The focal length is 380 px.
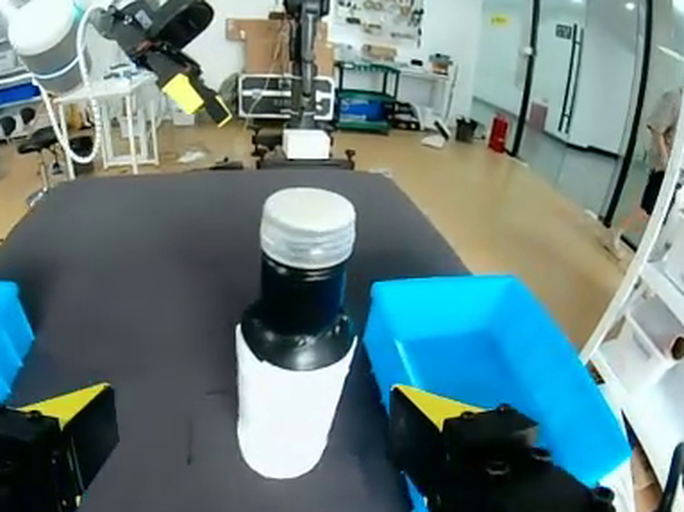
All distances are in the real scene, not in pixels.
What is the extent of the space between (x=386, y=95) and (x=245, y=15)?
185.1 centimetres

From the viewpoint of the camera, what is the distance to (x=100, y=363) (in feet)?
0.938

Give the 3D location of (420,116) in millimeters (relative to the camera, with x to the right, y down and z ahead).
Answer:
(1018, -1695, 4388)

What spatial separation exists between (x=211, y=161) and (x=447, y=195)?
6.036 feet

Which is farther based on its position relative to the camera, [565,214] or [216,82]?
[216,82]

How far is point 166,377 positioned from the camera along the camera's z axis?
11.49 inches

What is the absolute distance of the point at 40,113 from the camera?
100.72 inches

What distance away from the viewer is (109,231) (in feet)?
1.531

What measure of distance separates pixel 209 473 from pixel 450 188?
292.9cm

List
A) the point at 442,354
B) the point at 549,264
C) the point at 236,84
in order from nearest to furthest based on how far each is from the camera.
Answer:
the point at 442,354, the point at 549,264, the point at 236,84

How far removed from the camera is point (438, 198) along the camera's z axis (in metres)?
2.690

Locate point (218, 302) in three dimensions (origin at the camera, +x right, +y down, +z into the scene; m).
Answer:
(-0.130, 0.050, 0.386)

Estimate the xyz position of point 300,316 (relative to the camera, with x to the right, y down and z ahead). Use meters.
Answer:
(-0.018, 0.027, 0.166)

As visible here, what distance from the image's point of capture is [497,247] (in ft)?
7.288

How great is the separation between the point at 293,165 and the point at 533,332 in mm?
2260

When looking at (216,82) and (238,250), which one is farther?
(216,82)

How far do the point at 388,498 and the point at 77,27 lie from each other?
64.1 cm

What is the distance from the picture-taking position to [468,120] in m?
4.267

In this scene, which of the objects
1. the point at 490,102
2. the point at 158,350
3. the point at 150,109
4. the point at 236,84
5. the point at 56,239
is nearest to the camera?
the point at 158,350

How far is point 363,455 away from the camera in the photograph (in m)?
0.263

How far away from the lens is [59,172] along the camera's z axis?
2.248 meters

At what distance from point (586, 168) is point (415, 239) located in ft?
12.049
